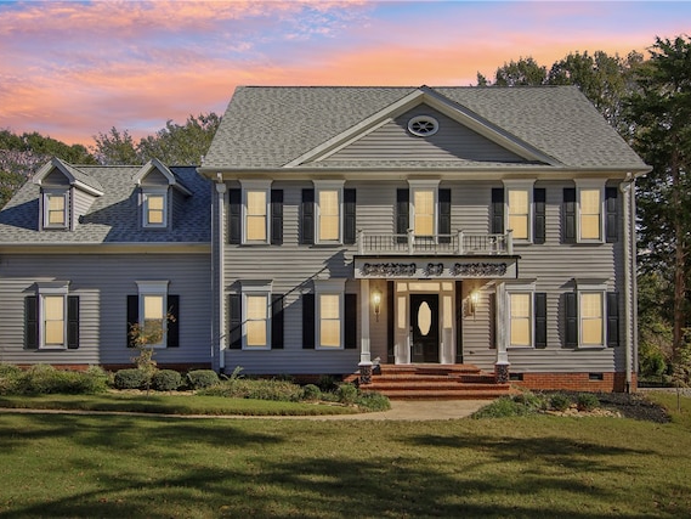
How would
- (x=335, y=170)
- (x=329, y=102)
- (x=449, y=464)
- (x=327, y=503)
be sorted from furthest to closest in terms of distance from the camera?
(x=329, y=102)
(x=335, y=170)
(x=449, y=464)
(x=327, y=503)

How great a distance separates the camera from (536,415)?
16.6 m

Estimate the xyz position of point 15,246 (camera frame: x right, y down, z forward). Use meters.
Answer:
(-11.25, -0.46, 21.83)

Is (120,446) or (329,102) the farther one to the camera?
(329,102)

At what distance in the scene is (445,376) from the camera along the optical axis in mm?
20240

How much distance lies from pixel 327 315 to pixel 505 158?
26.1 feet

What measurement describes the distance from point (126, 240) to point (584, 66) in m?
30.1

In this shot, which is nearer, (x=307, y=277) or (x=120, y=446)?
(x=120, y=446)

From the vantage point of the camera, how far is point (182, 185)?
24.7 metres

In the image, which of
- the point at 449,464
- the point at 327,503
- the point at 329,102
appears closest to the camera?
the point at 327,503

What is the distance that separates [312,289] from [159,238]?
18.7 feet

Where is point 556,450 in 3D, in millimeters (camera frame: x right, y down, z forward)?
(4117, 3715, 12567)

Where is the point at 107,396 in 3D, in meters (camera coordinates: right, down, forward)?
(-6.27, 3.61, 16.90)

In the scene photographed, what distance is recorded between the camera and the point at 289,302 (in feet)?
70.4

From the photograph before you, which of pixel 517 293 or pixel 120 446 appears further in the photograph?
pixel 517 293

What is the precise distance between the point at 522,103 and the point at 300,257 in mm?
11271

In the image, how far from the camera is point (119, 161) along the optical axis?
158ft

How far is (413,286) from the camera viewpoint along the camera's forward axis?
71.2 feet

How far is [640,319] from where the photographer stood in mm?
32569

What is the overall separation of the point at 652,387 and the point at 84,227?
2250 cm

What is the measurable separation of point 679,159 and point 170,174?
854 inches

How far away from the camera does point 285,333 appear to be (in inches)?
844

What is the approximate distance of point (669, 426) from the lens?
1656cm
